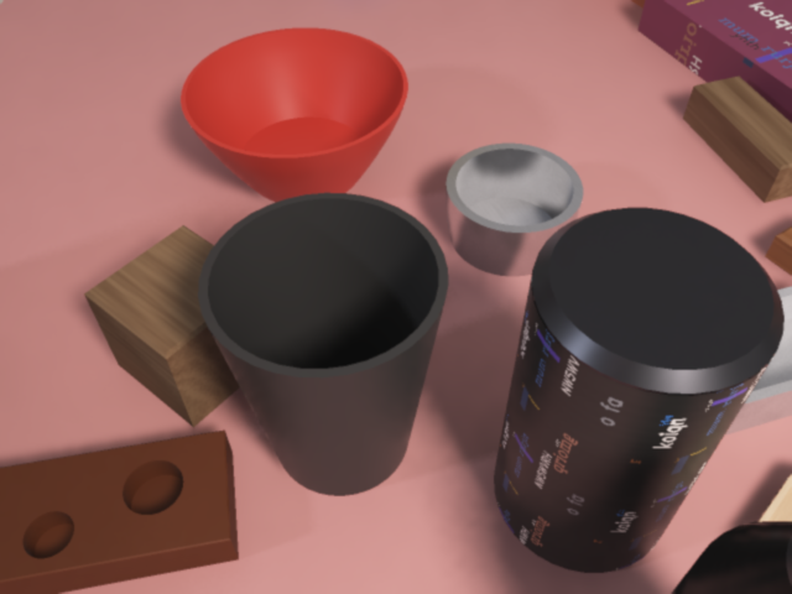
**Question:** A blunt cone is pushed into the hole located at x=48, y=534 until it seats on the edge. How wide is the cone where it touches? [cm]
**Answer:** about 1.7 centimetres

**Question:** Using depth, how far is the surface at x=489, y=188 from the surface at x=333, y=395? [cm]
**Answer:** about 20.6 centimetres

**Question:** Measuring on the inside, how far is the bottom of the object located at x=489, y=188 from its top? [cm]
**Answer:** about 3.0 centimetres

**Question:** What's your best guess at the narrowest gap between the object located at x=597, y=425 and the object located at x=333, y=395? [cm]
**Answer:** about 2.4 centimetres

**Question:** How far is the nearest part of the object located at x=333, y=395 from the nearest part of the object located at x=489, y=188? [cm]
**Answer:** about 7.7 centimetres

